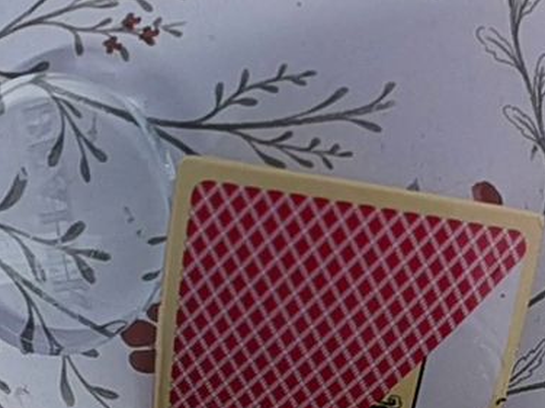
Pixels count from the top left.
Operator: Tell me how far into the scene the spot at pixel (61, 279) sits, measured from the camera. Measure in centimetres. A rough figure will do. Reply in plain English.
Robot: The spot at pixel (61, 279) has a depth from the camera of 10 centimetres.
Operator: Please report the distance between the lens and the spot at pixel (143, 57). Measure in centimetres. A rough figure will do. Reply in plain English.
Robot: The estimated depth of the spot at pixel (143, 57) from the camera is 10 centimetres.
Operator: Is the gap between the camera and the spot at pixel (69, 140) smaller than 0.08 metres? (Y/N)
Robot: N
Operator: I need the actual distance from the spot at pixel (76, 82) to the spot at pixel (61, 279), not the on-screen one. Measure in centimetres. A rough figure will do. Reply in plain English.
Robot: The distance separating the spot at pixel (76, 82) and the spot at pixel (61, 279) is roughly 4 centimetres.
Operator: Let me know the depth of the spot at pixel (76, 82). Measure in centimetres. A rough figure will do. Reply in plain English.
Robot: Seen from the camera, the spot at pixel (76, 82) lies at a depth of 10 centimetres.
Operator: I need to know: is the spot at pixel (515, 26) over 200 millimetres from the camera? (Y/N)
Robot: N
